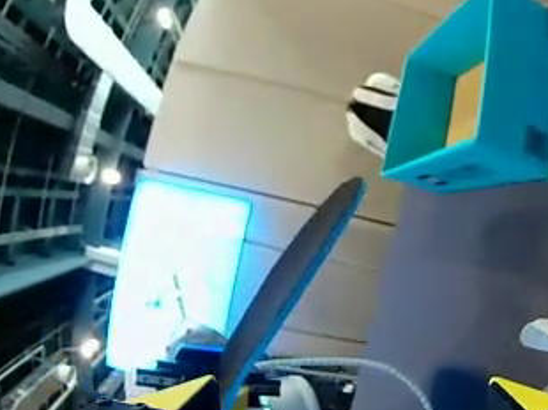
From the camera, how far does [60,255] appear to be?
5280 mm

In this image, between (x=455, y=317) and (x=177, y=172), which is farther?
(x=177, y=172)

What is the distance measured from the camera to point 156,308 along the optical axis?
6.035ft

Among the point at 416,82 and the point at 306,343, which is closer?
the point at 416,82

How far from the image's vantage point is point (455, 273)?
0.62m

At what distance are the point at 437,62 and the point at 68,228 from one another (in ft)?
20.23

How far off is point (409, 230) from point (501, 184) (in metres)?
0.36

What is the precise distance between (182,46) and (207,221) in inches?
41.81

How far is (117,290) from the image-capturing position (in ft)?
5.98

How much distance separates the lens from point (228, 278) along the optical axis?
189.7cm

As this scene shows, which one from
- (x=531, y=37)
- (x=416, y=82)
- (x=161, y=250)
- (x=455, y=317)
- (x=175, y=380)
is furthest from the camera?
(x=161, y=250)

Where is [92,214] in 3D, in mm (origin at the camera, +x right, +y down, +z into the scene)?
(-3032, 77, 5680)

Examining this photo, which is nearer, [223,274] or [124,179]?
[223,274]

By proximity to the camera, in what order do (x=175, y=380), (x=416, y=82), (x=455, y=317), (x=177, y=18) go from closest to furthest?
(x=175, y=380), (x=455, y=317), (x=416, y=82), (x=177, y=18)

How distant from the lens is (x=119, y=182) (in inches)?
227.03

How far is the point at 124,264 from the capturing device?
6.031 ft

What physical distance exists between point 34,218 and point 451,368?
234.66 inches

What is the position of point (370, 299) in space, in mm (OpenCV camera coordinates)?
(567, 563, 2111)

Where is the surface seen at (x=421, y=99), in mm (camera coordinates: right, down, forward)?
(326, -250, 784)

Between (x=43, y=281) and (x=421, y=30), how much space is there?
5.46 metres

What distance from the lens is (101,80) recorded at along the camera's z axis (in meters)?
4.85

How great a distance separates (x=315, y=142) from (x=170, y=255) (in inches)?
39.42

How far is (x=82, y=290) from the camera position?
215.60 inches
